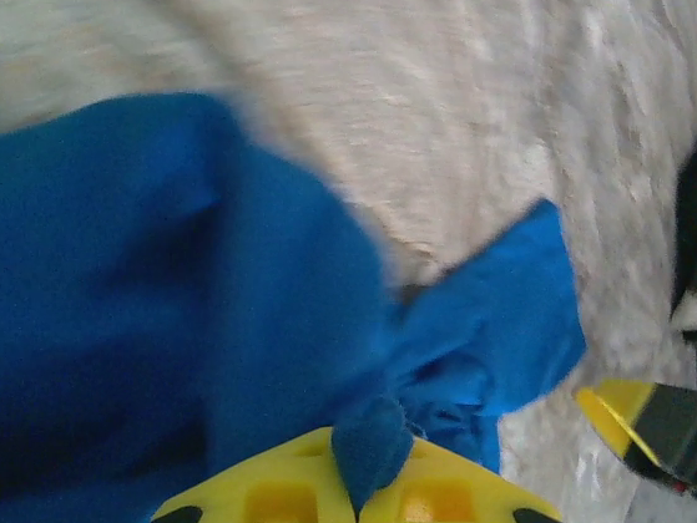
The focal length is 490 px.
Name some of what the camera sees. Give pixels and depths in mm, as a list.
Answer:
- royal-blue cloth t-shirt (131,298): 161 mm

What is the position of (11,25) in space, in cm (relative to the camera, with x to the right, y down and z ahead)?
(-10.0, -7.0, 14.5)

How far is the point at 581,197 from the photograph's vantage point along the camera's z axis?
38.3cm

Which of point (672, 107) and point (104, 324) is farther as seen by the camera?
point (672, 107)

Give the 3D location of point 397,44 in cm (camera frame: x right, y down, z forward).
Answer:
(2.3, -10.5, 23.8)

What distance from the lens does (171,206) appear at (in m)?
0.163

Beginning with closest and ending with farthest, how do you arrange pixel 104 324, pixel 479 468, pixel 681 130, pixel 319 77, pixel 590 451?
pixel 479 468 < pixel 104 324 < pixel 319 77 < pixel 681 130 < pixel 590 451

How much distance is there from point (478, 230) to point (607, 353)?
10.83 inches

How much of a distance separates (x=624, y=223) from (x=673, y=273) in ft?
0.575

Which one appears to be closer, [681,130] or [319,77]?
[319,77]

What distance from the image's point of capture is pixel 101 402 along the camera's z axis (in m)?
0.160

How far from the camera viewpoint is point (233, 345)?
16.8 centimetres

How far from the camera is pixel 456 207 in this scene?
0.291 metres

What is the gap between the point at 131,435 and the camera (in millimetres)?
166

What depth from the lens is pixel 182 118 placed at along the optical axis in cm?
16.0

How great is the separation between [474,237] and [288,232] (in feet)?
0.535

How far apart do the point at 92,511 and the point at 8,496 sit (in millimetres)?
25

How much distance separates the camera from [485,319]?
0.985 ft
